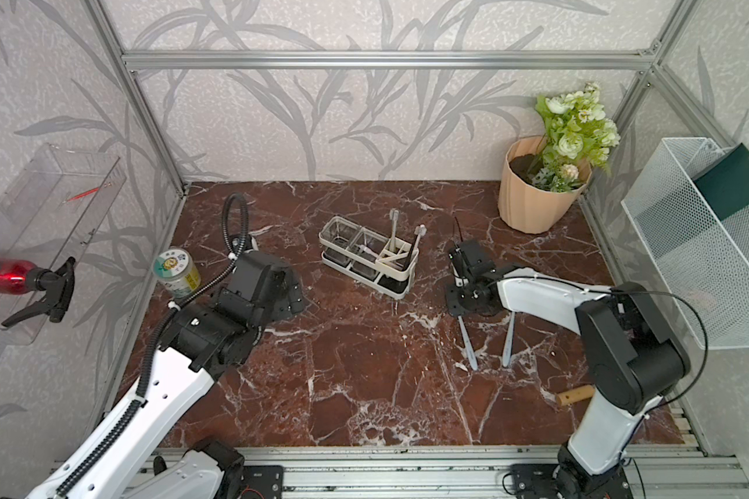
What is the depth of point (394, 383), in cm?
87.5
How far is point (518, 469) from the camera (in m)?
0.767
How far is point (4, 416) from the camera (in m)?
0.680
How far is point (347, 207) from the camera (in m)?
1.188
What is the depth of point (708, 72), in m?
0.844
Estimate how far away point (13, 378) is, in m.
0.697
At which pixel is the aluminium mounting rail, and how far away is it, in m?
(463, 483), 0.765 m
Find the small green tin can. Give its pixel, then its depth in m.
(175, 269), 0.951 m
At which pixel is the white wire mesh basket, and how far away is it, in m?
(739, 285), 0.628 m
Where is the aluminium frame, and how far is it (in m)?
(664, 88), 0.948 m
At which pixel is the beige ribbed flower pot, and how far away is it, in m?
(525, 205), 1.025 m
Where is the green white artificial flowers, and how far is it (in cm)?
(580, 139), 93.4 cm
